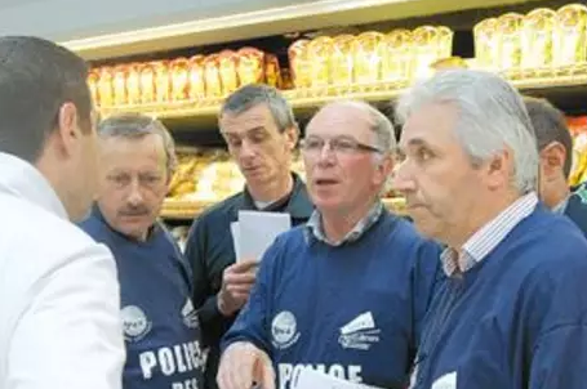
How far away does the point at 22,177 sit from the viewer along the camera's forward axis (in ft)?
4.55

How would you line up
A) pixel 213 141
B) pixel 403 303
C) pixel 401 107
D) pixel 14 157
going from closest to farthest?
1. pixel 14 157
2. pixel 401 107
3. pixel 403 303
4. pixel 213 141

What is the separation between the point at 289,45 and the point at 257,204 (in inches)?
59.7

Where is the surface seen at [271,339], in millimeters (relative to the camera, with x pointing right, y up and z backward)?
(-53, -353, -2341)

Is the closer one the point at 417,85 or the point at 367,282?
the point at 417,85

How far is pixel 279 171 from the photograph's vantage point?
297cm

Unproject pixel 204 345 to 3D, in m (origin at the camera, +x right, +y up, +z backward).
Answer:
(-0.27, -0.45, -2.89)

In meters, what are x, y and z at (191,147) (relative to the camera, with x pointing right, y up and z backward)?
(-0.48, 0.22, -4.60)

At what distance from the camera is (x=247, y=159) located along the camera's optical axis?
293 centimetres

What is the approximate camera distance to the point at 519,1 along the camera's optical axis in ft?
11.8

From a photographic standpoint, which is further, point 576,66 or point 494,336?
point 576,66

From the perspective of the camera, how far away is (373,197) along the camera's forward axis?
7.70ft

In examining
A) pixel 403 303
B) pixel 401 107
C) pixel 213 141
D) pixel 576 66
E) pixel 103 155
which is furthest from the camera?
pixel 213 141

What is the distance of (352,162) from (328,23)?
69.1 inches

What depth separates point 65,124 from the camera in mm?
1466

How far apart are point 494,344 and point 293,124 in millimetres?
1717

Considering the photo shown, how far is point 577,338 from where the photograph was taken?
4.36ft

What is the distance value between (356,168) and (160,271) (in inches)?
24.8

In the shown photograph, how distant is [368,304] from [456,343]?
0.70 metres

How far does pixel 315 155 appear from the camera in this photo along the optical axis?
2.36 m

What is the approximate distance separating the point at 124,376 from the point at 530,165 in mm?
1282

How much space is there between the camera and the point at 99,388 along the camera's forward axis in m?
1.16

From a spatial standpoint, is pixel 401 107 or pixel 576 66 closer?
pixel 401 107
